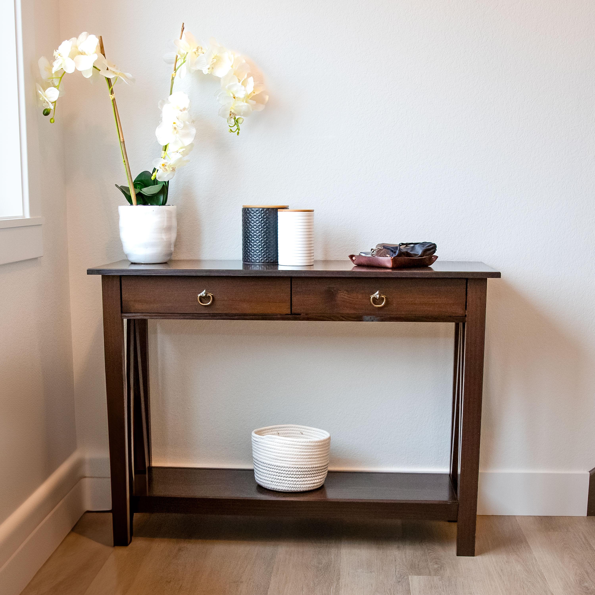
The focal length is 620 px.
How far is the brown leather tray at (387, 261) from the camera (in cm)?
172.3
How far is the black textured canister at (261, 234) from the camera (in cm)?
183.9
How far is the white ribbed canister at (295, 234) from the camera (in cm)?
177.7
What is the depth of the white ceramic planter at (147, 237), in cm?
180.8
